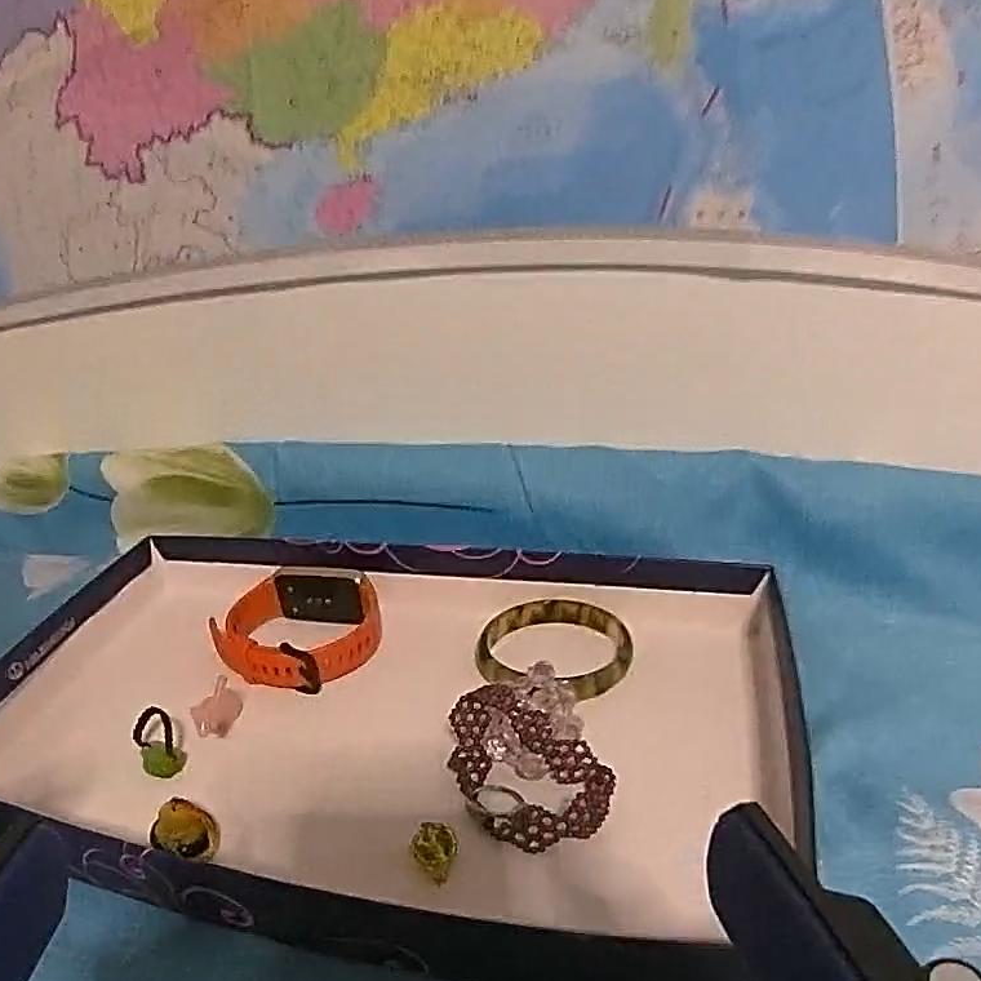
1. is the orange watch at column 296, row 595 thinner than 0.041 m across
no
